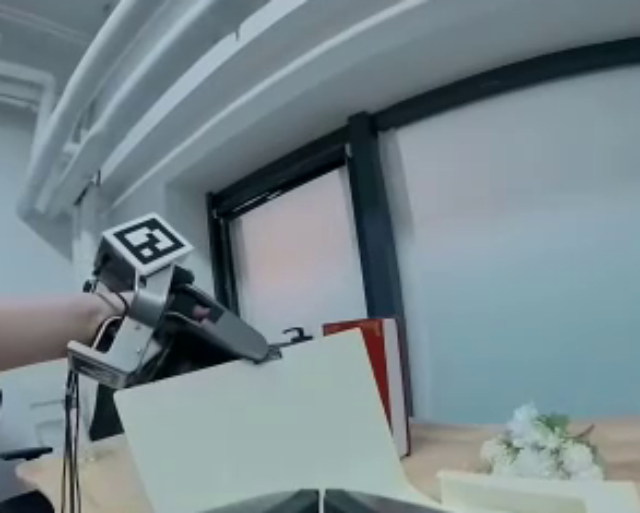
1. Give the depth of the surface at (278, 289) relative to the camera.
approx. 1.53 metres
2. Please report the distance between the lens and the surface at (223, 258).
approx. 1.69 metres
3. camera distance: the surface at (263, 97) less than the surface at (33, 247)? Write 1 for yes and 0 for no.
1
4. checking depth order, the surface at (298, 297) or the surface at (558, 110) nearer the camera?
the surface at (558, 110)
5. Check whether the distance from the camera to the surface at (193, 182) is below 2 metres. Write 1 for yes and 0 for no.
1
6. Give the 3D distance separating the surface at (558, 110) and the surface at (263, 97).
approx. 1.02 metres
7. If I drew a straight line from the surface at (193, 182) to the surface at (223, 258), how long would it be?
approx. 0.42 metres
